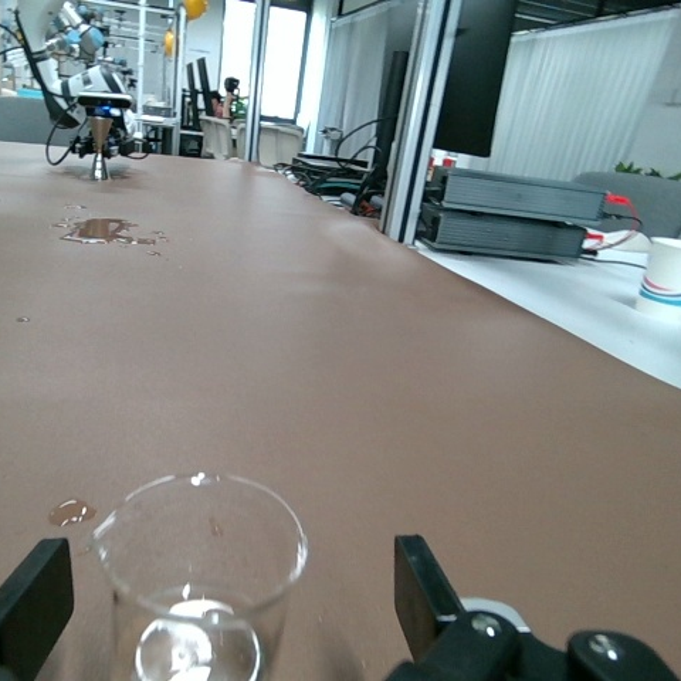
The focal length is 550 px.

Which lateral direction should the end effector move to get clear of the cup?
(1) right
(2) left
1
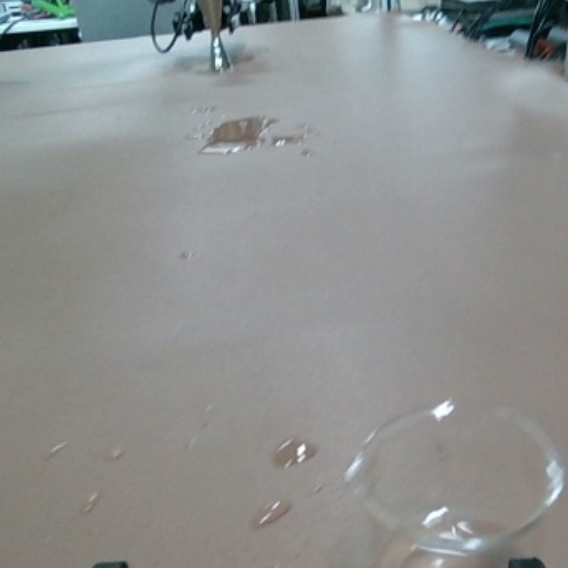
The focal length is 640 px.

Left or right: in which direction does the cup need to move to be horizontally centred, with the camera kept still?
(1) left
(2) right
1
